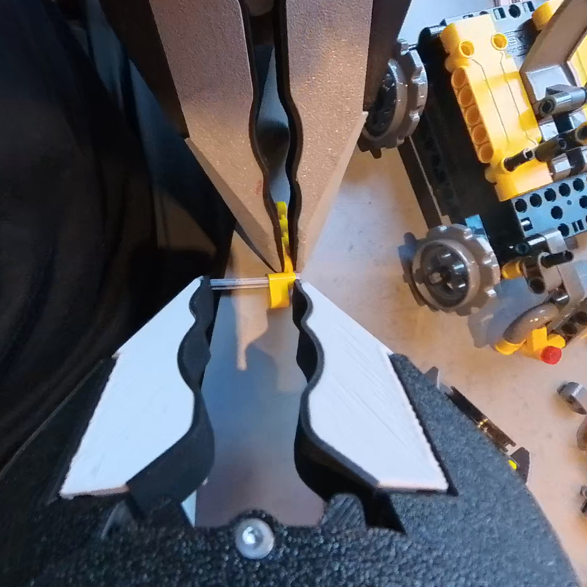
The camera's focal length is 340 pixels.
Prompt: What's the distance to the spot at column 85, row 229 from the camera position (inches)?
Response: 5.3 in.

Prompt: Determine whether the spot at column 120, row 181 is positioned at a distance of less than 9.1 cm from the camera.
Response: No.

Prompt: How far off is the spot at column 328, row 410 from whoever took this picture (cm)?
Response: 7.8 cm.

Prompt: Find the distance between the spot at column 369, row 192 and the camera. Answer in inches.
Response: 7.0 in.

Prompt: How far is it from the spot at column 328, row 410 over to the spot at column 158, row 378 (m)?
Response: 0.042 m.

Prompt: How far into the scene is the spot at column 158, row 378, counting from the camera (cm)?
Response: 8.2 cm.

